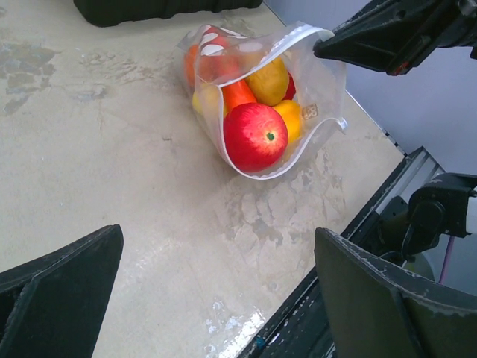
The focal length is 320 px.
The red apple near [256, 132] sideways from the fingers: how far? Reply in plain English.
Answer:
1.2 inches right, approximately.
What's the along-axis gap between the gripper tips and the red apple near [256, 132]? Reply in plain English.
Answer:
Looks like 7.2 inches.
